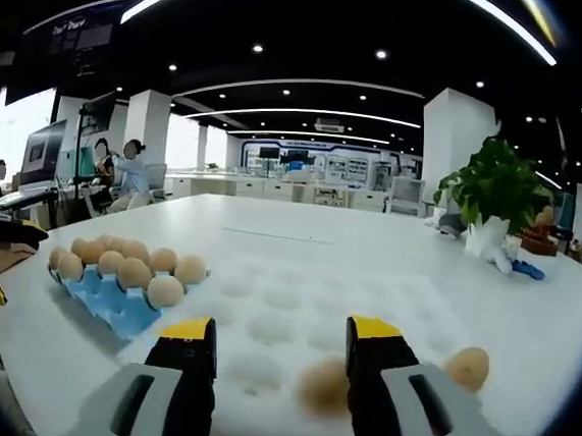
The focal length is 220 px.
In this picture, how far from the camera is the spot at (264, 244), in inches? 18.4 inches
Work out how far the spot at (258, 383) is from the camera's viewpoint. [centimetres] 13.3 centimetres
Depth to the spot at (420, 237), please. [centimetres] 65.0 centimetres
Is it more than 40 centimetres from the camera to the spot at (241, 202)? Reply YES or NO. YES
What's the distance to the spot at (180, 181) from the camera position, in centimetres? 315.3 centimetres
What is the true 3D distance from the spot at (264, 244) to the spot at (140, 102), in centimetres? 477.3 centimetres
